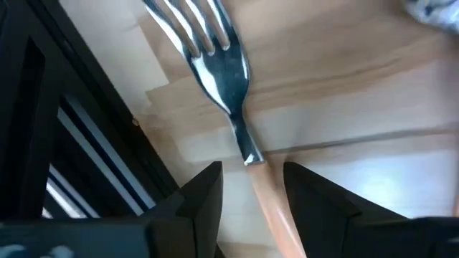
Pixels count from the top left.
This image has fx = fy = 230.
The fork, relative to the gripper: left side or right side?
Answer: left
